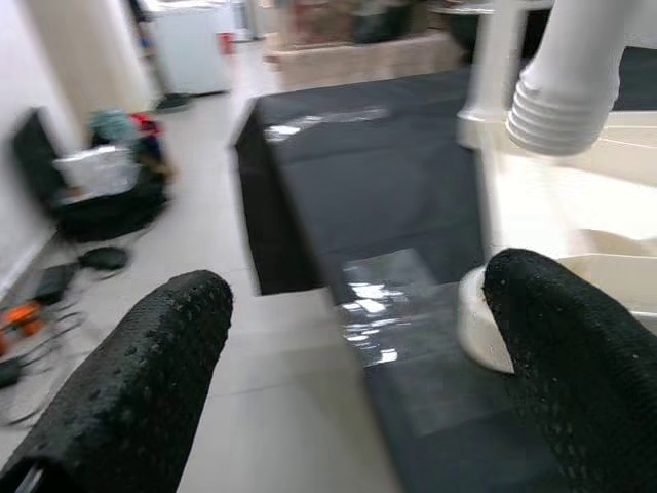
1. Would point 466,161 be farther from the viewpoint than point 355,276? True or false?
true
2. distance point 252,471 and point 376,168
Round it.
69 centimeters
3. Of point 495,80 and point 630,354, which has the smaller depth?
point 630,354
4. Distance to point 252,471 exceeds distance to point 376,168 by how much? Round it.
38 centimeters
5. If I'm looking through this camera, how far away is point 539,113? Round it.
22 centimeters
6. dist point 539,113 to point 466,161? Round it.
22 centimeters
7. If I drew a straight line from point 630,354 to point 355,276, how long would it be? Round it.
24 centimeters
